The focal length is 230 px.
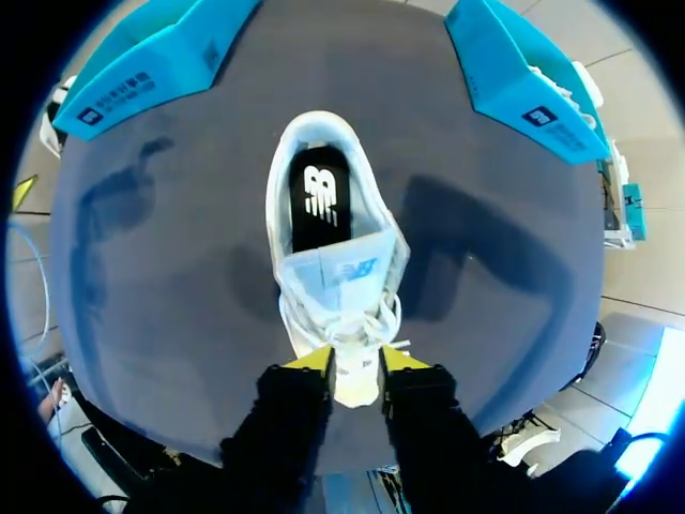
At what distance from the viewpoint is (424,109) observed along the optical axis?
25.7 centimetres

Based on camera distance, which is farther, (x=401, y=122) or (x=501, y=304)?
(x=501, y=304)

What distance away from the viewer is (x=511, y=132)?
28.8 cm

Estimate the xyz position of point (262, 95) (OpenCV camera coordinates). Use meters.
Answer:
(-0.125, -0.220, 0.217)

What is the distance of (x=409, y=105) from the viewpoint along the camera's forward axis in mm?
253

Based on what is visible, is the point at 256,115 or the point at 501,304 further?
the point at 501,304

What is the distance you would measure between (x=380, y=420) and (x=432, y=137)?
41.6 cm

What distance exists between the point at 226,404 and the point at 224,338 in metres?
0.113

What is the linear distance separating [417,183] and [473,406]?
394mm

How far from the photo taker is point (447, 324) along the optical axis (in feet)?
0.940

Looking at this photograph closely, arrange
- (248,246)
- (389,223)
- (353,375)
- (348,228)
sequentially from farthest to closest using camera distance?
(248,246)
(348,228)
(353,375)
(389,223)

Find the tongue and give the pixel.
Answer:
(346, 272)

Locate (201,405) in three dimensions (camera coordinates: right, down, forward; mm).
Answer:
(-240, 218, 232)

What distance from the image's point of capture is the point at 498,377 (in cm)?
32.1

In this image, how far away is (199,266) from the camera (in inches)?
8.79

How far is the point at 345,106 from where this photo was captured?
0.782 feet

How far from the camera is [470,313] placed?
0.292 metres

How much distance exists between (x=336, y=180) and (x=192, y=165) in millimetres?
196
